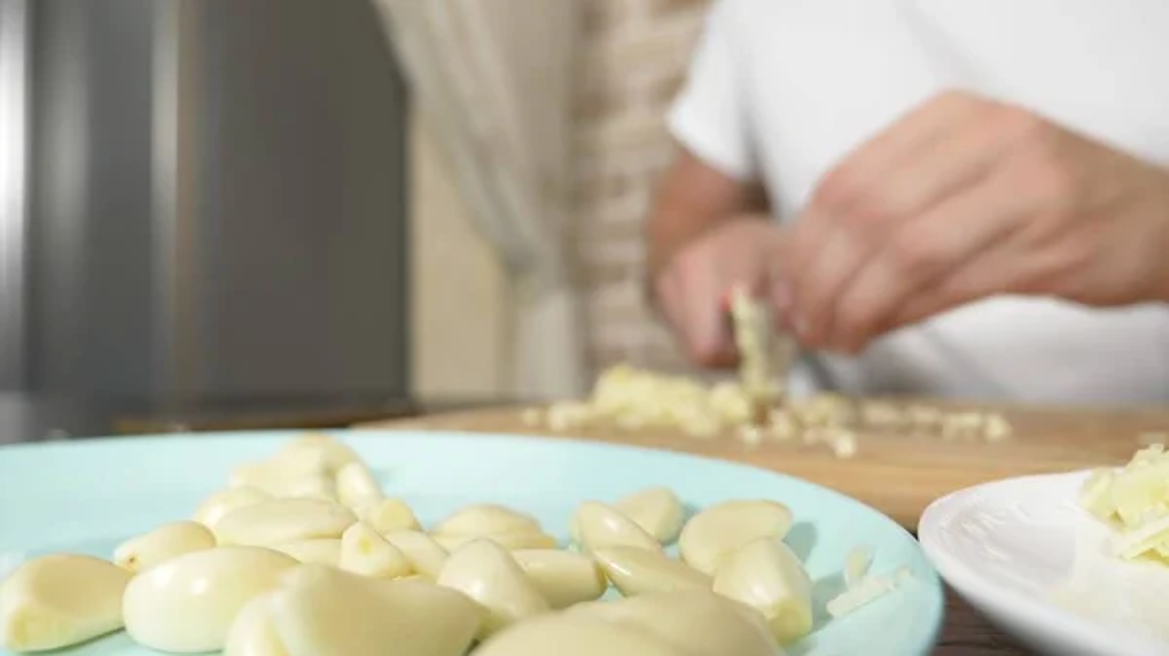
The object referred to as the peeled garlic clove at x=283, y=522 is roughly 1.1 in long.
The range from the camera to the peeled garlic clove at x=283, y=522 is 12.2 in.
